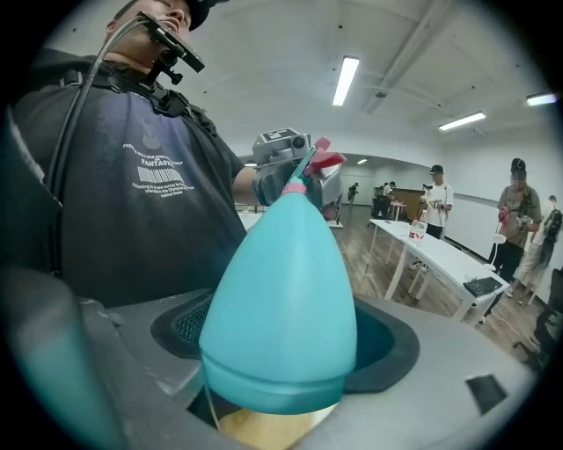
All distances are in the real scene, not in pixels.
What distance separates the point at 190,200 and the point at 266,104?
4166 mm

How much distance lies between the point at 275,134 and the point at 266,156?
0.054 m

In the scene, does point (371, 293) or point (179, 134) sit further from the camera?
point (371, 293)

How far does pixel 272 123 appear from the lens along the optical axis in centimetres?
322.2

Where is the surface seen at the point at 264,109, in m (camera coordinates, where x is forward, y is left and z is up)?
(2.943, 0.422, 3.109)

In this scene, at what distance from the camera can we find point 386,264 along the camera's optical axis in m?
1.952

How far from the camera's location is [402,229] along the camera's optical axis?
1284mm

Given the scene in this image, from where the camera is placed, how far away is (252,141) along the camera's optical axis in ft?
11.742

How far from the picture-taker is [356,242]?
2979 mm

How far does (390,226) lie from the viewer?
147.6cm

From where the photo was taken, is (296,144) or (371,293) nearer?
(296,144)

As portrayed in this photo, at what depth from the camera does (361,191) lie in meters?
5.188

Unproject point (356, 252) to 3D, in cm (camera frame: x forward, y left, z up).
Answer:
(250.0, -158.8, -59.9)

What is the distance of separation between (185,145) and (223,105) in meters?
4.209

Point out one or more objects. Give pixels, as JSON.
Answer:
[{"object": "blue-green spray bottle", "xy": [281, 299]}]

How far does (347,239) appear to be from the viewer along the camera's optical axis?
317.2 cm

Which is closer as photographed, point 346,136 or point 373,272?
point 373,272

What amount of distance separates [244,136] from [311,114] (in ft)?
6.600
